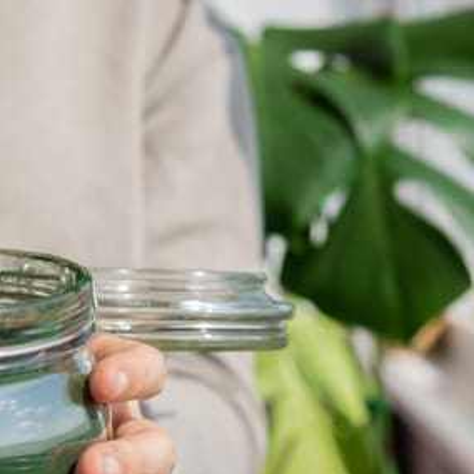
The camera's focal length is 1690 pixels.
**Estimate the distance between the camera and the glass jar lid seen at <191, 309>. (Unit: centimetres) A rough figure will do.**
53

